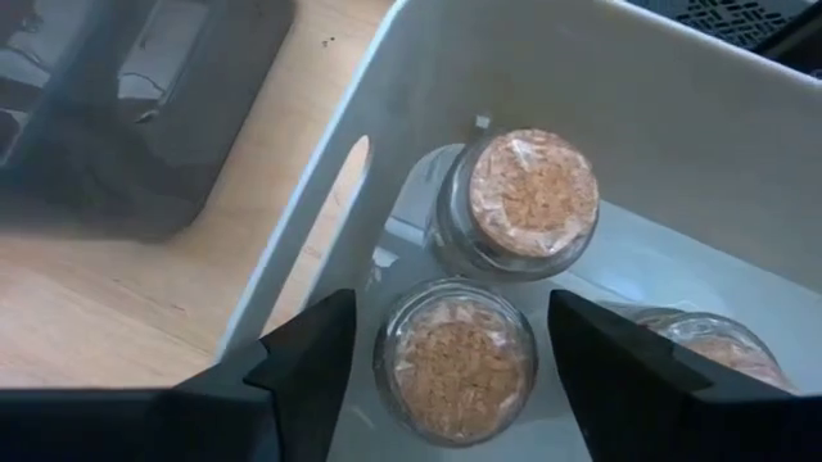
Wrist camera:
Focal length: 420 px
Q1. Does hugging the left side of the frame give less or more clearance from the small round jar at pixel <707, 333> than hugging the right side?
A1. More

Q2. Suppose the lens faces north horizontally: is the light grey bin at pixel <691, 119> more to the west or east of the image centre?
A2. East

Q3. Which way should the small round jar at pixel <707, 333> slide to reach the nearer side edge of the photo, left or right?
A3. Right

